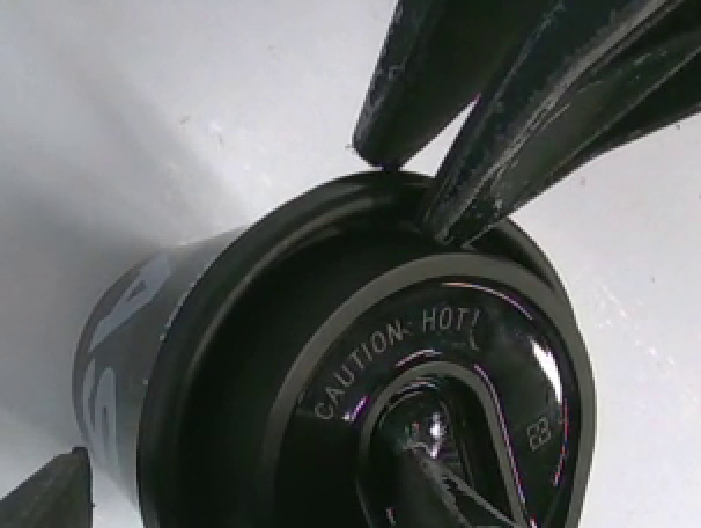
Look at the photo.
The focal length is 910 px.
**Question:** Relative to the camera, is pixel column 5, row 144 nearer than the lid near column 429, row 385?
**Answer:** no

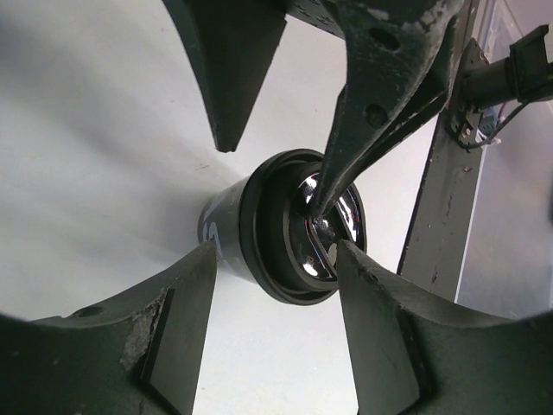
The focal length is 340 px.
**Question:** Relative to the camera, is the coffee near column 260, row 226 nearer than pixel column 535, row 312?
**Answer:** yes

